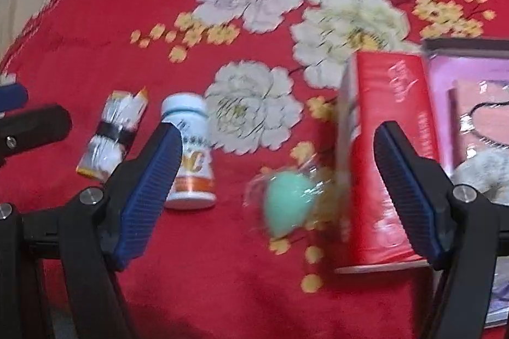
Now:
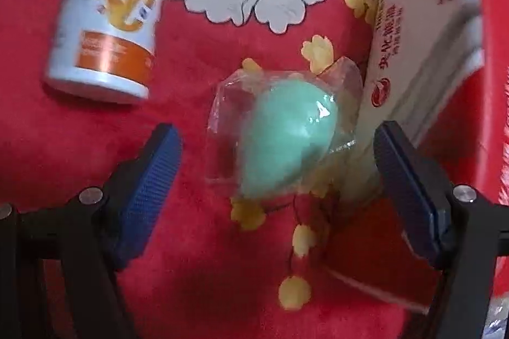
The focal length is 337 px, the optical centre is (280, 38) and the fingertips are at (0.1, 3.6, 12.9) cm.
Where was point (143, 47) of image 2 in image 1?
[206, 177]
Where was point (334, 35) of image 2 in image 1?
[311, 138]
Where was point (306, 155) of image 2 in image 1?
[306, 208]
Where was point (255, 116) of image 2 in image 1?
[271, 194]
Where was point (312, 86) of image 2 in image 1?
[302, 171]
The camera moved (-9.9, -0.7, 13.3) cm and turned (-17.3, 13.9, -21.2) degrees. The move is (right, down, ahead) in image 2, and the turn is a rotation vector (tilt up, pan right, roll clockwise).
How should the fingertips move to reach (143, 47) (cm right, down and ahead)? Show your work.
In image 1: (206, 177)
Lens distortion: too large to triangulate
Estimated depth ≈ 13.6 cm
Right of the camera ≈ -5.9 cm
Down from the camera ≈ 0.4 cm
From the fingertips = (right, down, depth) - fingertips = (-5.9, 0.4, 13.6) - (0.1, 3.6, 12.9) = (-6.0, -3.2, 0.7) cm
Between the fingers? no
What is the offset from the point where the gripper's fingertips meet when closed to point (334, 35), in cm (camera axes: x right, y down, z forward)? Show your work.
In image 1: (311, 138)
Lens distortion: small
With the camera's turn undone = (311, 138) rotated by (17.3, -13.9, 21.2) degrees = (211, 25)
Disparity in x = 211 - 334 = -123 px
Pixels from centre = 211 - 280 = -69 px
Depth = (focal length × move right - pixels from centre × move ahead) / disparity = (337 × (-9.9) - (-69) × 13.3) / (-123) = (-3336.3 - (-917.7)) / (-123) = -2418.6 / (-123) = 19.7 cm
Right of the camera = (x - centre x) × depth / focal length = (334 - 280) × 19.7 / 337 = 3.2 cm
Down from the camera = (y - centre y) × depth / focal length = (35 - 38) × 19.7 / 337 = -0.2 cm
From the fingertips = (right, down, depth) - fingertips = (3.2, -0.2, 19.7) - (0.1, 3.6, 12.9) = (3.1, -3.8, 6.8) cm
Between the fingers? no
